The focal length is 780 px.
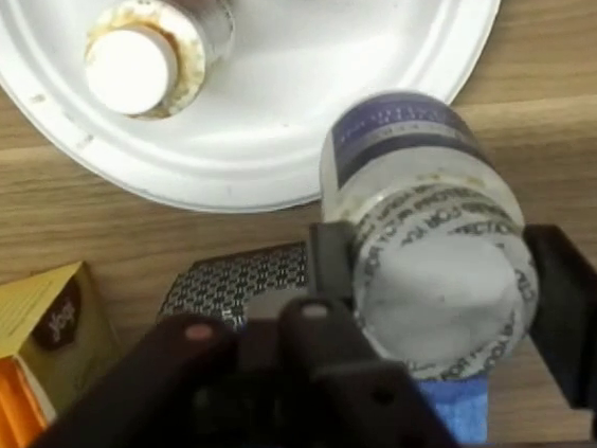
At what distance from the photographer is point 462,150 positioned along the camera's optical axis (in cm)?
17.7

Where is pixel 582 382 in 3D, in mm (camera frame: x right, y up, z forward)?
(50, -28, 139)

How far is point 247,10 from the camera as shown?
1.047 ft

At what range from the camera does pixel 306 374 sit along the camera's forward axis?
108mm

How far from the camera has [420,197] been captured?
0.518 ft

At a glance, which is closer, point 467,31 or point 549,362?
point 549,362

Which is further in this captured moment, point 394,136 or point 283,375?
point 394,136

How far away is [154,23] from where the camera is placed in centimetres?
24.8

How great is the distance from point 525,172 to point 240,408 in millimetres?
249

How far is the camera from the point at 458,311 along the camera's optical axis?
157 millimetres

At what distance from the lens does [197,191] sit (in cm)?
33.1

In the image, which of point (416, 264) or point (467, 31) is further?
point (467, 31)

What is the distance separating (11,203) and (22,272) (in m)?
0.035

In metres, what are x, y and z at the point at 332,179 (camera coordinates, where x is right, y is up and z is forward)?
(0.009, 0.011, 0.193)

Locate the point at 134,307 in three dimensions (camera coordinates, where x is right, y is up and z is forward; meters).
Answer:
(-0.079, -0.040, 0.378)

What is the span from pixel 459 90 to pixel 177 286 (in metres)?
0.147

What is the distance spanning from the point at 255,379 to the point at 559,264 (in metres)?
0.065

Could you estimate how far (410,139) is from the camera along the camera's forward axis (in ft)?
0.595

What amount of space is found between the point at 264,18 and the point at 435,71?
7.5 centimetres

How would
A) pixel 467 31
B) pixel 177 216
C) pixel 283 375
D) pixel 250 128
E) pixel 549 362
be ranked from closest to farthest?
1. pixel 283 375
2. pixel 549 362
3. pixel 467 31
4. pixel 250 128
5. pixel 177 216

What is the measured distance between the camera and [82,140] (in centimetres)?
32.6

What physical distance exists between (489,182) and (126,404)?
96 mm

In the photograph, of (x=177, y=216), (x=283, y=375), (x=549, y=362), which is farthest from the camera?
(x=177, y=216)
